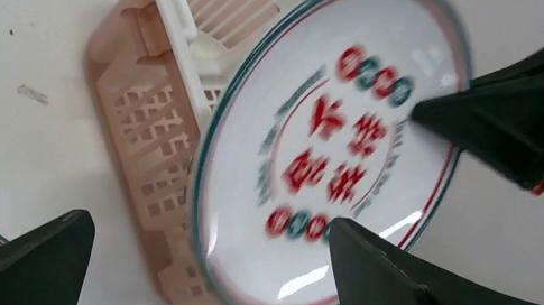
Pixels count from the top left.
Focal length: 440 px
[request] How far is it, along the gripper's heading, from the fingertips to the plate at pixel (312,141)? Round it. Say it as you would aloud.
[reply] Nine centimetres
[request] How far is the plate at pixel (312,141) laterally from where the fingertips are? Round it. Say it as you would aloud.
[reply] Five centimetres to the right
